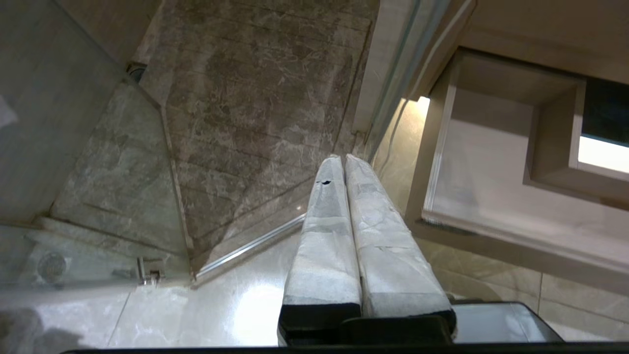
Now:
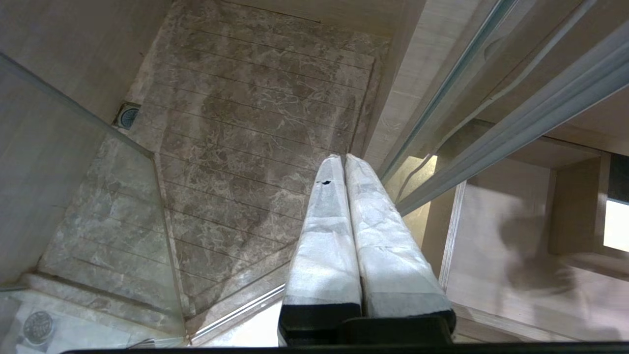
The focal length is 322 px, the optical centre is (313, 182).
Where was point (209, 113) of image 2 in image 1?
[213, 71]
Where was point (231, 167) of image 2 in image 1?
[234, 120]
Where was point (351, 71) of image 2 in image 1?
[348, 32]
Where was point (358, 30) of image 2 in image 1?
out of view
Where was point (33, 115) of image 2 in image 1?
[51, 31]
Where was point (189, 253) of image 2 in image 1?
[193, 199]
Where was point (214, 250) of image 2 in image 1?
[217, 195]
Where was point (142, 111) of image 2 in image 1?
[148, 70]
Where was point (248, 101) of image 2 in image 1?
[250, 60]
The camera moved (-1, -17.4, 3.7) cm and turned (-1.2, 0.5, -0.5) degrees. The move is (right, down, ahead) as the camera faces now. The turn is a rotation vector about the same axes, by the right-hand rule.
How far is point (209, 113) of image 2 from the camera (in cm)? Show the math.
Match in image 1: (213, 71)
Lens distortion: small
Corrected for the turn = (213, 71) rotated by (1.2, -0.5, 0.5) degrees = (210, 62)
Disparity in y = 62 - 113 = -51 px
Pixels from centre = 62 - 182 = -120 px
Depth = (focal length * move down - pixels from centre * move ahead) / disparity = (322 * (-17.4) - (-120) * 3.7) / (-51) = (-5602.8 - (-444)) / (-51) = -5158.8 / (-51) = 101.2 cm
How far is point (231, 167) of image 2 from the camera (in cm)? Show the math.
Match in image 1: (234, 120)
Lens distortion: small
Corrected for the turn = (234, 120) rotated by (1.2, -0.5, 0.5) degrees = (231, 112)
Disparity in y = 112 - 167 = -55 px
Pixels from centre = 112 - 182 = -70 px
Depth = (focal length * move down - pixels from centre * move ahead) / disparity = (322 * (-17.4) - (-70) * 3.7) / (-55) = (-5602.8 - (-259)) / (-55) = -5343.8 / (-55) = 97.2 cm
